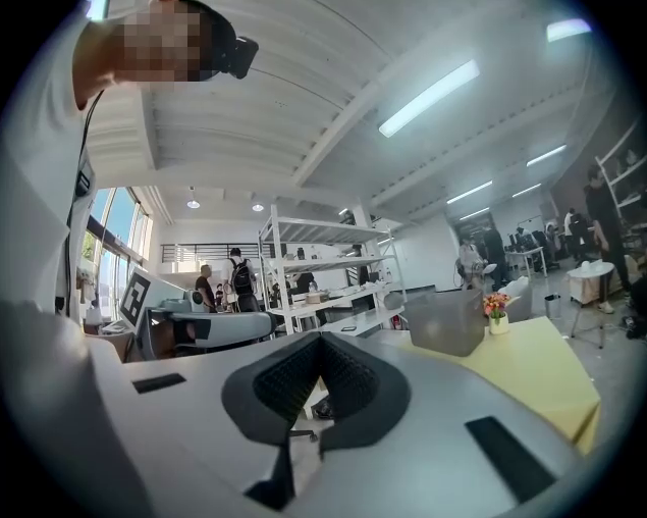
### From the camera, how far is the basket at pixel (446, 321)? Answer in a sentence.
The basket at pixel (446, 321) is at a depth of 0.54 m.

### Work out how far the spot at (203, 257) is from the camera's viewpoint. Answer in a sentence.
The distance between the lens and the spot at (203, 257) is 6.23 m.

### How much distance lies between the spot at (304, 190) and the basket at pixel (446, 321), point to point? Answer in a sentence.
The direct distance between the spot at (304, 190) and the basket at pixel (446, 321) works out to 2.48 m.

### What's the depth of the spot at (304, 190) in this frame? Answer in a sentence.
The estimated depth of the spot at (304, 190) from the camera is 2.39 m.

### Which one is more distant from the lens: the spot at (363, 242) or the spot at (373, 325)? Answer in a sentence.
Of the two, the spot at (363, 242) and the spot at (373, 325), the farther is the spot at (363, 242).

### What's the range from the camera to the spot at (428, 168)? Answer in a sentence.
The camera is separated from the spot at (428, 168) by 2.36 m.

